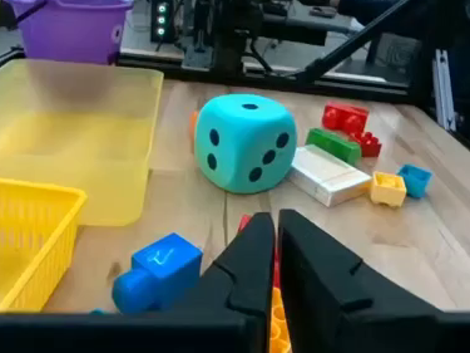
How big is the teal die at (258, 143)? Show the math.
Actual span ≈ 10.5 cm
Opposite edges: (194, 143), (296, 143)
Span in pixels = 296 − 194 = 102 px
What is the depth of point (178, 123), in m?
0.555
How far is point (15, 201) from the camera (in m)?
0.286
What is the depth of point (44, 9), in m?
0.501
